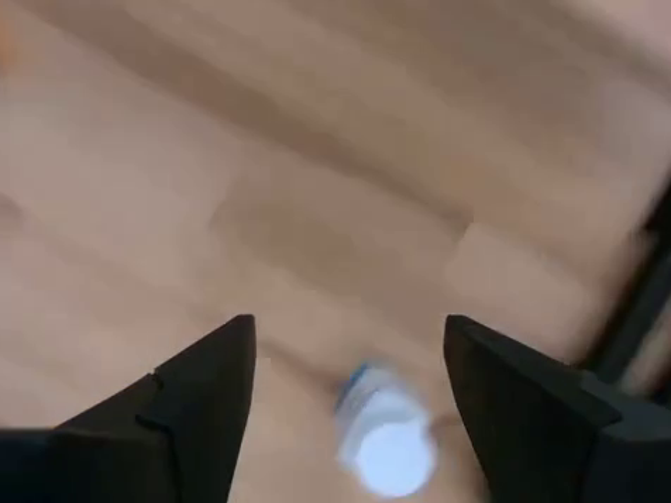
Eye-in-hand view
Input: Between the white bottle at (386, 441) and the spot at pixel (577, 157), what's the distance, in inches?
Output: 9.0 inches
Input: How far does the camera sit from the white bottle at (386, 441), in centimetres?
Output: 22.7 centimetres
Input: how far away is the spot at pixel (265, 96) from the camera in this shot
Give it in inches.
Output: 11.6 inches
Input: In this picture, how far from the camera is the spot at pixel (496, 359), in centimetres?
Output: 8.2 centimetres
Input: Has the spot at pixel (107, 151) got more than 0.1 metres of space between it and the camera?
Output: yep
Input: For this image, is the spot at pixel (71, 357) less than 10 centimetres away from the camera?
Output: nope
